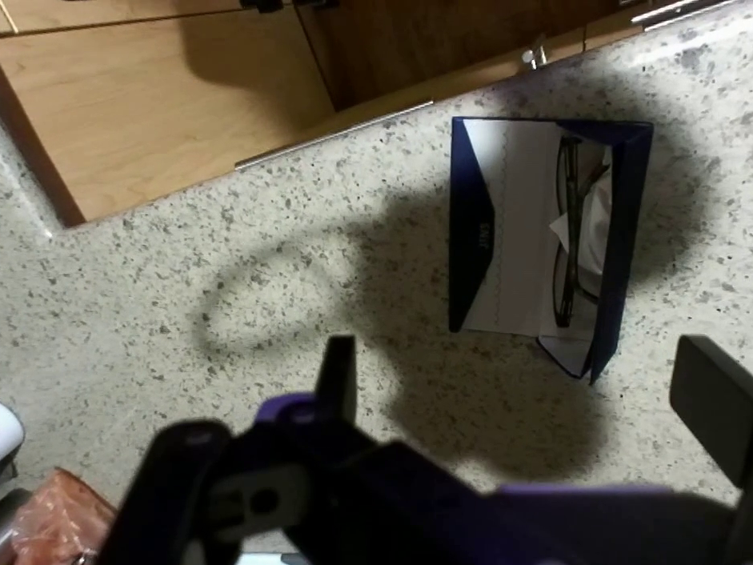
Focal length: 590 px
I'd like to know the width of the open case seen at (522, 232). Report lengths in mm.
It measures about 128 mm.
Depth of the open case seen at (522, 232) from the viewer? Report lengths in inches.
Roughly 17 in from the viewpoint.
